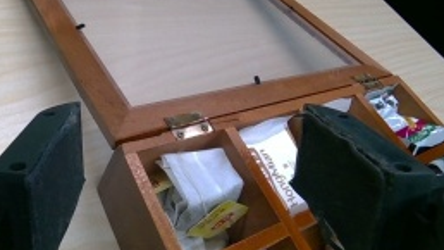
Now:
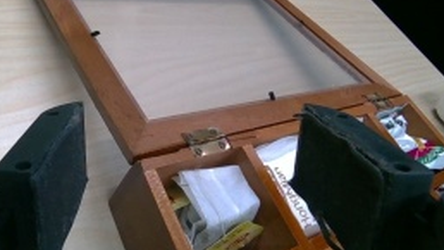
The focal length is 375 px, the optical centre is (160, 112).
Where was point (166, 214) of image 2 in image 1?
[146, 195]
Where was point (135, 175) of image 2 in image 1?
[117, 159]
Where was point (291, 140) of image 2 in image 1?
[276, 123]
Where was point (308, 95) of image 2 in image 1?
[295, 78]
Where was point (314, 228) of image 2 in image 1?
[300, 207]
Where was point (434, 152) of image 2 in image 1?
[425, 130]
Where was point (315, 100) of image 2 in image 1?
[303, 84]
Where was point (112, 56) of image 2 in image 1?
[99, 48]
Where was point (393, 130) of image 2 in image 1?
[383, 110]
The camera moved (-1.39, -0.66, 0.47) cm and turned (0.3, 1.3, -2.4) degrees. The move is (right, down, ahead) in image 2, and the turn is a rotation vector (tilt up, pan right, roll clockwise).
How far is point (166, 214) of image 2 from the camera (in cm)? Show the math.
Match in image 1: (146, 195)
Lens distortion: small
Without the rotation = (146, 195) rotated by (-0.3, -1.3, 2.4) degrees = (134, 196)
Parallax in x = 134 − 166 = -32 px
Pixels from centre = 134 − 160 = -26 px
Depth = (focal length × move right − pixels from centre × move ahead) / parallax = (375 × (-1.39) − (-26) × 0.47) / (-32) = (-521.25 − (-12.22)) / (-32) = -509.03 / (-32) = 15.9 cm
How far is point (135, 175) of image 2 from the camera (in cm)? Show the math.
Match in image 1: (117, 159)
Lens distortion: small
Without the rotation = (117, 159) rotated by (-0.3, -1.3, 2.4) degrees = (106, 159)
Parallax in x = 106 − 135 = -29 px
Pixels from centre = 106 − 160 = -54 px
Depth = (focal length × move right − pixels from centre × move ahead) / parallax = (375 × (-1.39) − (-54) × 0.47) / (-29) = (-521.25 − (-25.38)) / (-29) = -495.87 / (-29) = 17.1 cm
